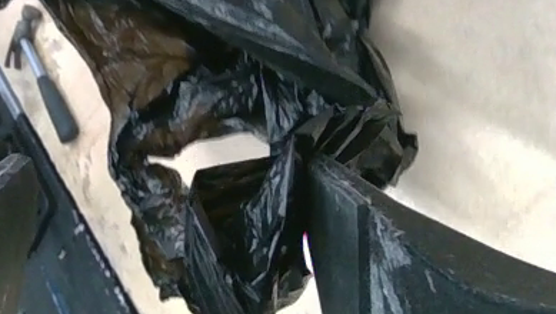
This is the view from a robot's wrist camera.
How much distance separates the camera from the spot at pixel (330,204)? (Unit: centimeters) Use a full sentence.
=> The distance from the camera to the spot at pixel (330,204) is 12.9 centimeters.
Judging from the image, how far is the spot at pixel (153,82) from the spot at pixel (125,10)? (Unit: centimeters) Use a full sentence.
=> A straight line from the spot at pixel (153,82) to the spot at pixel (125,10) would be 2.8 centimeters long.
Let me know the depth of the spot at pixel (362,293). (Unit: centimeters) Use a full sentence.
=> The depth of the spot at pixel (362,293) is 11.1 centimeters.
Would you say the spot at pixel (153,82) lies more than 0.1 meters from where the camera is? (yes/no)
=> Yes.
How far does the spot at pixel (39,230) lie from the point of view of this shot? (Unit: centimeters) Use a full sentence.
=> Seen from the camera, the spot at pixel (39,230) lies at a depth of 50.3 centimeters.
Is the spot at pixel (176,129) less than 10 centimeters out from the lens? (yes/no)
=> No.
